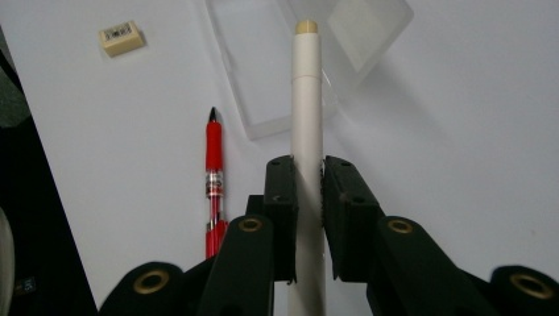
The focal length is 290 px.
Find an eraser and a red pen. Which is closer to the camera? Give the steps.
Eraser: pixel (121, 40), depth ≈ 25.0 cm
Red pen: pixel (214, 156), depth ≈ 20.1 cm
Compare the depths: 20.1 < 25.0
Answer: red pen
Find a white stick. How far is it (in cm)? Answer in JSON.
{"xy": [307, 290], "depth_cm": 8.9}
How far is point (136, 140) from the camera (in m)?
0.22
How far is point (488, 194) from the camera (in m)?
0.20
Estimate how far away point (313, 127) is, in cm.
9.8
